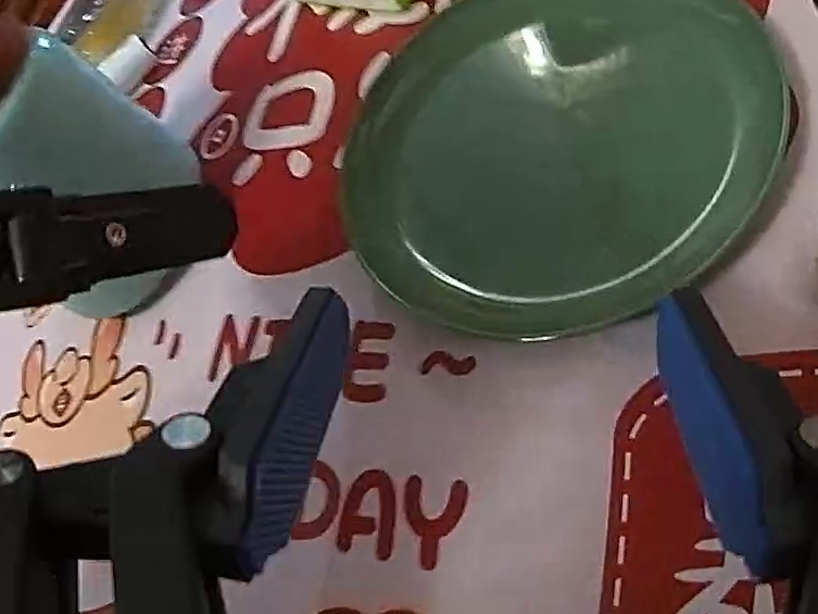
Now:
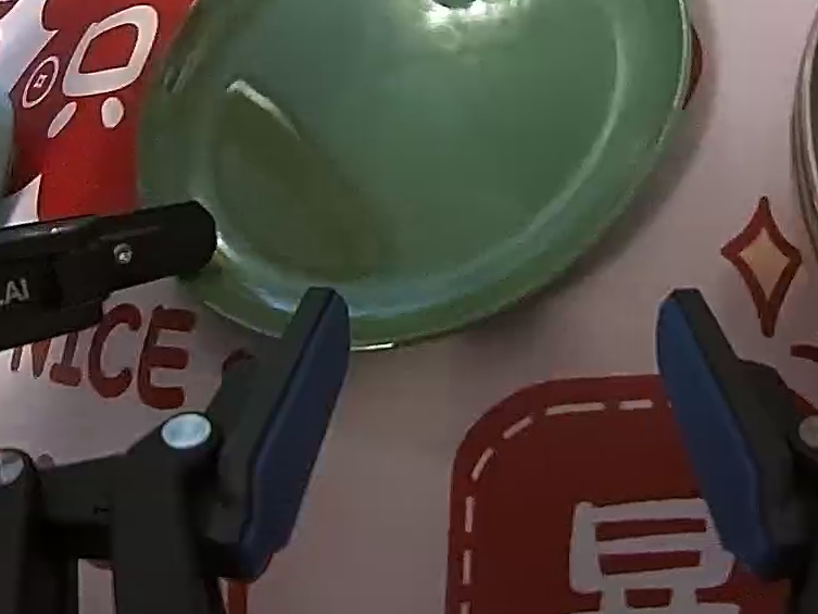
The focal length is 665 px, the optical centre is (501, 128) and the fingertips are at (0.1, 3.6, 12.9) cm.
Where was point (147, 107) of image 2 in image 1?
[343, 163]
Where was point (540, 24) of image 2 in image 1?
[671, 90]
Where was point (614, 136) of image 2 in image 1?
[731, 181]
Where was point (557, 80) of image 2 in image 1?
[687, 134]
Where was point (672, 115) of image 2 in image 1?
[776, 161]
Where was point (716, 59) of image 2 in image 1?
[808, 111]
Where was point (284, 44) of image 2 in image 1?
[460, 109]
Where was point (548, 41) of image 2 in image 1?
[675, 110]
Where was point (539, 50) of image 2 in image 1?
[671, 111]
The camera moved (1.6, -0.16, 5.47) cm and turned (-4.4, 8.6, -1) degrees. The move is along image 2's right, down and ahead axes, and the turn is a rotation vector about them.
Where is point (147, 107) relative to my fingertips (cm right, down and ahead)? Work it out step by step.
Match in image 1: (343, 163)
Lens distortion: too large to triangulate
Depth by eye ≈ 20.3 cm
Right of the camera ≈ -12.0 cm
Down from the camera ≈ -0.7 cm
From the fingertips = (right, down, depth) − fingertips = (-12.0, -0.7, 20.3) − (0.1, 3.6, 12.9) = (-12.1, -4.3, 7.4) cm
Would the fingertips close on that exact spot? no
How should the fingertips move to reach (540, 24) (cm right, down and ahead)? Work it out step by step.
Match in image 1: (671, 90)
Lens distortion: too large to triangulate
Depth by eye ≈ 19.8 cm
Right of the camera = (x − centre x) × depth / focal length = (540 − 501) × 19.8 / 665 = 1.2 cm
Down from the camera = (y − centre y) × depth / focal length = (24 − 128) × 19.8 / 665 = -3.1 cm
From the fingertips = (right, down, depth) − fingertips = (1.2, -3.1, 19.8) − (0.1, 3.6, 12.9) = (1.1, -6.7, 6.9) cm
Would the fingertips close on that exact spot? no
